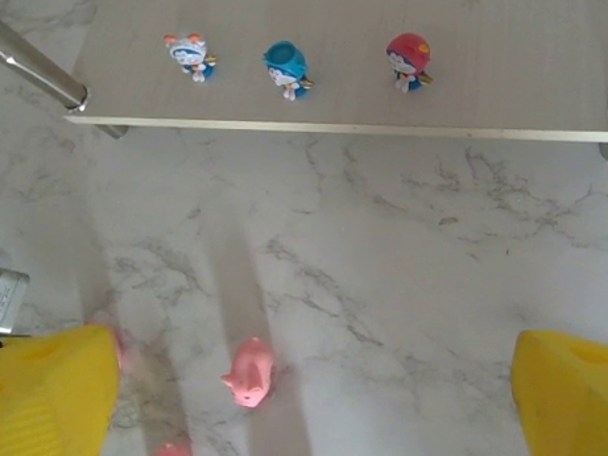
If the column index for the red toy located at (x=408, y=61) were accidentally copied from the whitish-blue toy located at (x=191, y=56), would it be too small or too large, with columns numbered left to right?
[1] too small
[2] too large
1

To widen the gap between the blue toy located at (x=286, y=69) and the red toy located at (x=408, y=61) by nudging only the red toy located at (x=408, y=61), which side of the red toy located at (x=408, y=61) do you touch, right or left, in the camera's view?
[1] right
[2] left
2

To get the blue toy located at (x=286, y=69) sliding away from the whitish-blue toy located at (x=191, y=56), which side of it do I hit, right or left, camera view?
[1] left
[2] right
1

